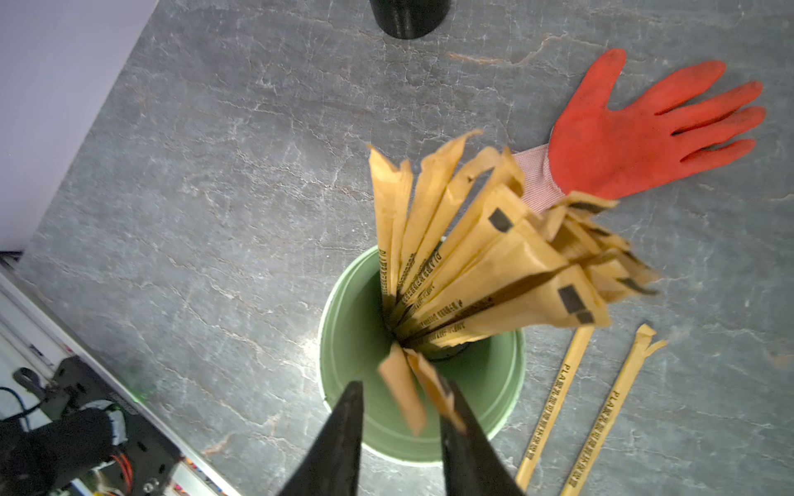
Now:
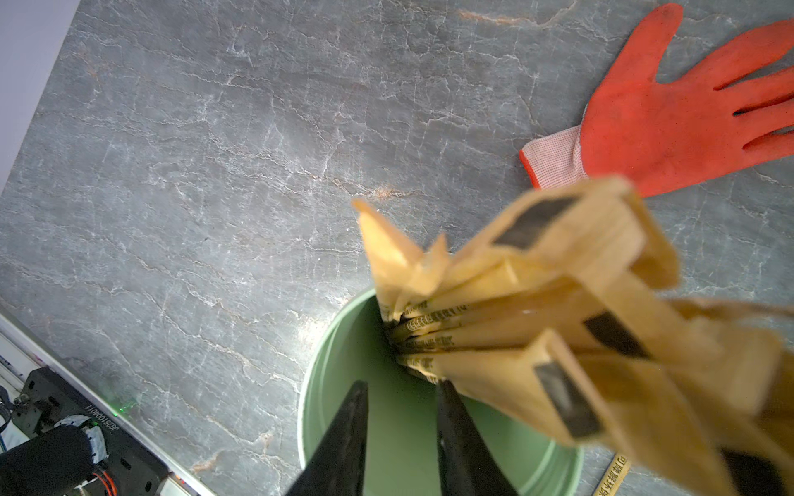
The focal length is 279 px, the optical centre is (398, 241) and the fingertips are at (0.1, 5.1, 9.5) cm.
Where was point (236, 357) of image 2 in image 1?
[250, 345]
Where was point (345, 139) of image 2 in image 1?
[353, 155]
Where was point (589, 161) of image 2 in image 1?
[557, 172]
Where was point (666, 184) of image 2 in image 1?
[621, 190]
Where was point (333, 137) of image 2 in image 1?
[343, 153]
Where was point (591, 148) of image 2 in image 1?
[558, 161]
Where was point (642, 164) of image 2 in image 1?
[600, 174]
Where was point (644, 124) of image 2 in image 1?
[600, 142]
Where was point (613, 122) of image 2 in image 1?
[575, 141]
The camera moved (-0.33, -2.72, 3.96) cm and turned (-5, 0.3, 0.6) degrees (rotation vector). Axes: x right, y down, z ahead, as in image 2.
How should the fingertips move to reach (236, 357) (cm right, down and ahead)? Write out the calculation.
In image 1: (250, 345)
Lens distortion: small
Corrected for the turn = (250, 345) rotated by (5, -0.3, -0.6) degrees = (253, 320)
Disparity in y = 320 - 357 = -37 px
Pixels from centre = 320 - 241 = 79 px
Depth = (focal length * move down - pixels from centre * move ahead) / disparity = (279 * (-2.72) - 79 * 3.96) / (-37) = (-758.88 - 312.84) / (-37) = -1071.72 / (-37) = 29.0 cm
Right of the camera: about -17.0 cm
Down from the camera: about 11.3 cm
From the fingertips = (right, down, depth) - fingertips = (-17.0, 11.3, 29.0) - (0.1, 5.1, 9.5) = (-17.1, 6.2, 19.5) cm
Between the fingers? no
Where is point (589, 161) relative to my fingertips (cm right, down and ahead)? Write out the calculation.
In image 1: (557, 172)
Lens distortion: small
Corrected for the turn = (557, 172) rotated by (5, -0.3, -0.6) degrees = (558, 144)
Disparity in x = 558 - 589 = -31 px
Pixels from centre = 558 - 398 = 160 px
Depth = (focal length * move right - pixels from centre * move ahead) / disparity = (279 * (-0.33) - 160 * 3.96) / (-31) = (-92.07 - 633.6) / (-31) = -725.67 / (-31) = 23.4 cm
Right of the camera: about 16.1 cm
Down from the camera: about -6.2 cm
From the fingertips = (right, down, depth) - fingertips = (16.1, -6.2, 23.4) - (0.1, 5.1, 9.5) = (16.0, -11.3, 13.9) cm
Between the fingers? no
